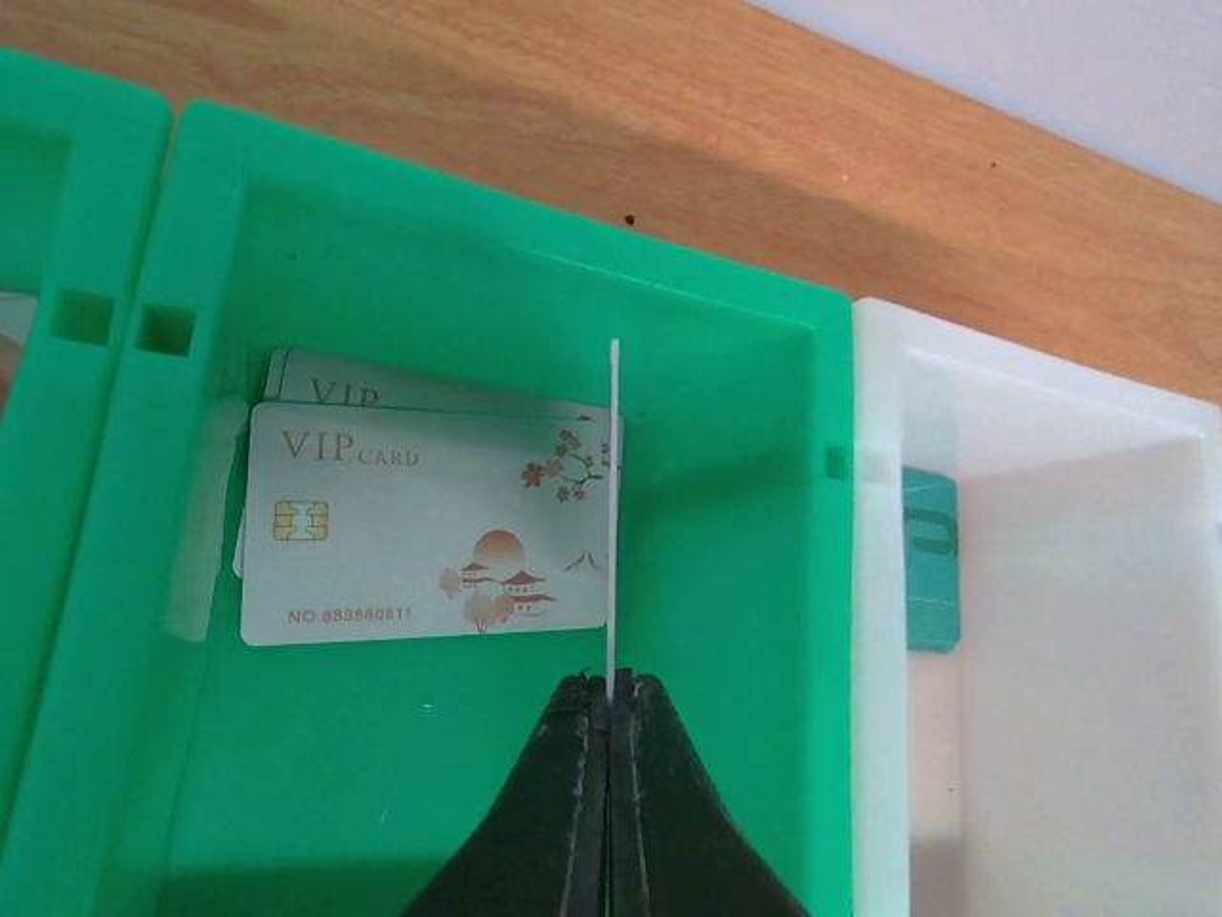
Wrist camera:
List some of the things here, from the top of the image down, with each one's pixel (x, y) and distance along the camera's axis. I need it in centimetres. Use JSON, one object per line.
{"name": "green plastic bin", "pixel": [81, 155], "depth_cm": 9.9}
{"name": "white plastic bin", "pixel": [1066, 759], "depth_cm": 20.6}
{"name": "green plastic bin", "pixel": [178, 767], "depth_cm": 14.8}

